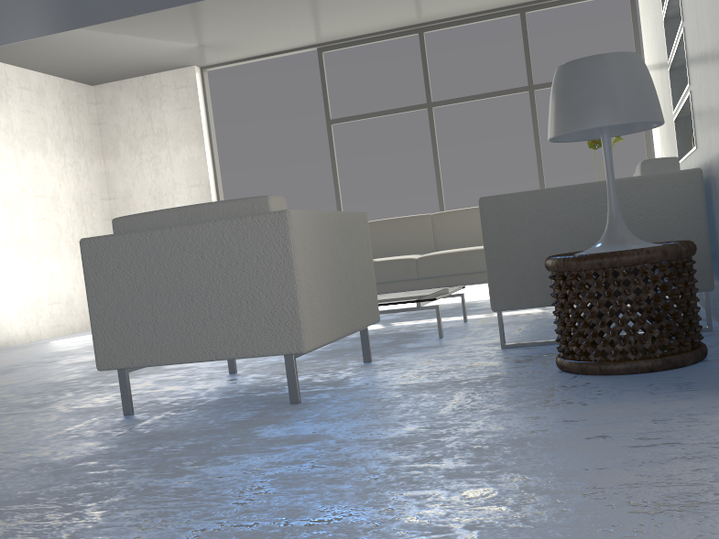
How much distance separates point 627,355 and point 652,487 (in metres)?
1.03

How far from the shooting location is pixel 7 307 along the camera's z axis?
279 inches

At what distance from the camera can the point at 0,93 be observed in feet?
24.0

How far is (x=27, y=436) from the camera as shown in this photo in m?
2.54

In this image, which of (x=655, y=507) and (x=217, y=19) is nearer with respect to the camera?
(x=655, y=507)

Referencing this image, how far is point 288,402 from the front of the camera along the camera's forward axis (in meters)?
2.55

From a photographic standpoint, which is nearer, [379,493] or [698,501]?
[698,501]

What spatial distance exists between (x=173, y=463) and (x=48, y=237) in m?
6.32

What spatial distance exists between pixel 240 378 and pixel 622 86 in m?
1.81

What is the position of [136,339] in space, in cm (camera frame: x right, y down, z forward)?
(-72, 22, 264)

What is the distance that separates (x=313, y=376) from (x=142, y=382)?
90 centimetres

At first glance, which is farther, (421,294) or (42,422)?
(421,294)

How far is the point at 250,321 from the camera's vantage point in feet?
8.23

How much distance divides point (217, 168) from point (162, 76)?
1.08 m

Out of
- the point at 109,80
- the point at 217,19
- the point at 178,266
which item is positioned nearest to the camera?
the point at 178,266

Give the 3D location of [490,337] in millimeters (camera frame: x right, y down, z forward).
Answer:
(575, 298, 3539)

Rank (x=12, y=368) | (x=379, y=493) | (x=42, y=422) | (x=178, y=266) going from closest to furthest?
(x=379, y=493)
(x=178, y=266)
(x=42, y=422)
(x=12, y=368)

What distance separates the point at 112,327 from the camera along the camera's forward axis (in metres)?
2.66

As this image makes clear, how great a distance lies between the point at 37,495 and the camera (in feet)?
5.85

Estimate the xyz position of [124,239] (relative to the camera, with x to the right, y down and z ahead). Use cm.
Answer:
(-75, -10, 263)

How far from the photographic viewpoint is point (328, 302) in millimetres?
2678

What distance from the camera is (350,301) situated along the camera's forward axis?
9.48 ft

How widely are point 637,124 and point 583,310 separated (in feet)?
2.17
